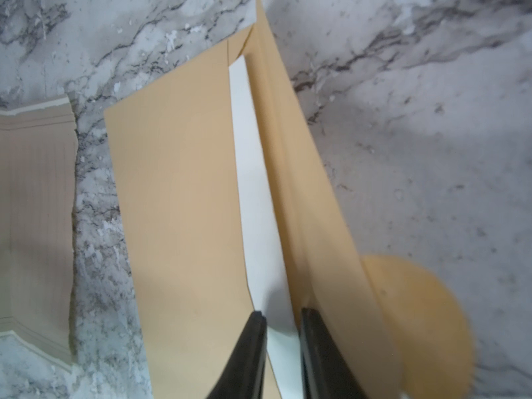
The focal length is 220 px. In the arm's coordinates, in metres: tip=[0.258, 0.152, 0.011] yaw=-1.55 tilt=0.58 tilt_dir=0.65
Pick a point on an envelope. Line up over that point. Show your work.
Envelope: at (170, 130)
Where the gripper would land: (283, 318)
Offset right in the image ≈ -0.065 m
Offset up in the image ≈ 0.084 m
Image right, in the arm's axes = (cos(yaw), sin(yaw)) = (cos(-1.55), sin(-1.55)) = (0.021, -1.000)
Image up, in the arm's axes = (-sin(yaw), cos(yaw)) = (1.000, 0.021)
Move = offset right * image right + offset up * image up = -0.065 * (0.021, -1.000) + 0.084 * (1.000, 0.021) = (0.083, 0.067) m
Target = tip + move = (0.258, 0.152) + (0.083, 0.067) = (0.341, 0.219) m
Length of the move = sqrt(0.083^2 + 0.067^2) = 0.107 m
Lined up before the move (within 0.02 m)? 0.107 >= 0.02, so no
